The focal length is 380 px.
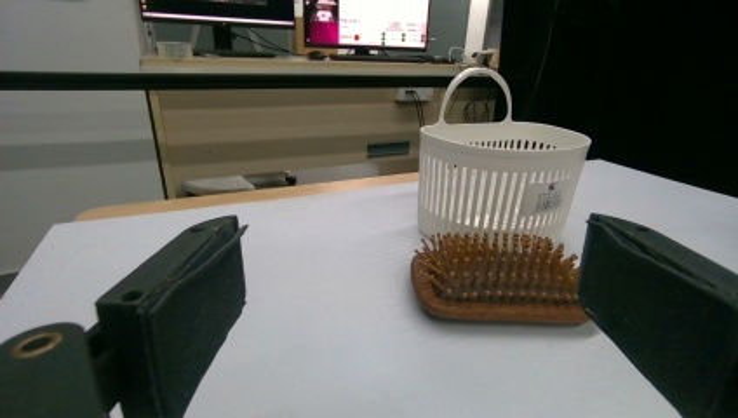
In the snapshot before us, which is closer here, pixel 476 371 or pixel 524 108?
pixel 476 371

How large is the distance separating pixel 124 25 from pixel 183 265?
53.99 inches

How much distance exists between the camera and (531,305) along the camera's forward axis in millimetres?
252

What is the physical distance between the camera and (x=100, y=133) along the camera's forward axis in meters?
1.18

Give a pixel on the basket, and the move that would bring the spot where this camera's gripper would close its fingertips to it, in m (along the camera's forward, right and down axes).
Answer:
[500,178], offset (0.190, 0.095, -0.032)

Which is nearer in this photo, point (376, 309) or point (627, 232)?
point (627, 232)

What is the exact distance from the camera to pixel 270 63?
52.28 inches

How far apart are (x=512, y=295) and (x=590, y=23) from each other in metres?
1.53

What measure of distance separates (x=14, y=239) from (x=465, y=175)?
151.0cm

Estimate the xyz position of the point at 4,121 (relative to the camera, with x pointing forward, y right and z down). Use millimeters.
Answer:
(1079, -1050, -253)

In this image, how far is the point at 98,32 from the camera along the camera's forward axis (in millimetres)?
1093

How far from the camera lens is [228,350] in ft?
0.73

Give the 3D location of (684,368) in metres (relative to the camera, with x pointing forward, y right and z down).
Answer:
(0.065, 0.055, 0.028)

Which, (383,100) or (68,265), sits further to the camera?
(383,100)

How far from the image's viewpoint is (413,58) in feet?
5.84

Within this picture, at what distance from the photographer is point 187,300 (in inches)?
2.67

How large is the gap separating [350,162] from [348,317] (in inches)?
55.83

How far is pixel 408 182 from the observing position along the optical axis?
55.9 cm
